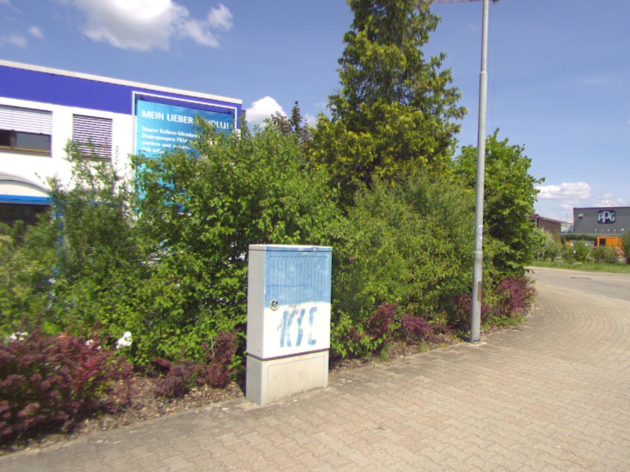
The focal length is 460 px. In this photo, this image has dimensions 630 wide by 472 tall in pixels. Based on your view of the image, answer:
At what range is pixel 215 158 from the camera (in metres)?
5.16

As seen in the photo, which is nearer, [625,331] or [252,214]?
[252,214]

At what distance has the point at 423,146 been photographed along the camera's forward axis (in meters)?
9.18

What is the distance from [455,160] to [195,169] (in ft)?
22.4

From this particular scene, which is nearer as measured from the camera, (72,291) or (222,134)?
(222,134)

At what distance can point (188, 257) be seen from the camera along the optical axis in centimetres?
500

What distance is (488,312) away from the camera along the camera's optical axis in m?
7.49

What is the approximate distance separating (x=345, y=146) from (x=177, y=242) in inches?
194

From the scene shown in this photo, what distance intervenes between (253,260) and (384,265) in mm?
2637

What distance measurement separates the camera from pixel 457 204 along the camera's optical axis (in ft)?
24.6

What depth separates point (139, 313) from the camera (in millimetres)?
5874

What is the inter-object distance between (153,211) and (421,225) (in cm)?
401

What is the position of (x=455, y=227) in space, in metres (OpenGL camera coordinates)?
(2.29, 0.14, -7.34)

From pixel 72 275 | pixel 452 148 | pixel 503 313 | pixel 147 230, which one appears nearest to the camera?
pixel 147 230

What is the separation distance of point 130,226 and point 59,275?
1.13 metres

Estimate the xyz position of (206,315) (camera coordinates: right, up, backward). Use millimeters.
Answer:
(-1261, -902, -5547)

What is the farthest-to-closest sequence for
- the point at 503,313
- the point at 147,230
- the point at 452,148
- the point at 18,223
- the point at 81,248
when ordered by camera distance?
the point at 452,148, the point at 503,313, the point at 18,223, the point at 81,248, the point at 147,230

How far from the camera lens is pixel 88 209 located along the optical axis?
6216mm

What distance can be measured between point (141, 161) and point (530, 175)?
8.19m

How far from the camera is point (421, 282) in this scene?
23.9ft

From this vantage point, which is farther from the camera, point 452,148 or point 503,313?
point 452,148

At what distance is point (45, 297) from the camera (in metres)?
5.90

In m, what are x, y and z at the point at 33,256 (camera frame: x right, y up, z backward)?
(-3.47, -0.25, -6.08)
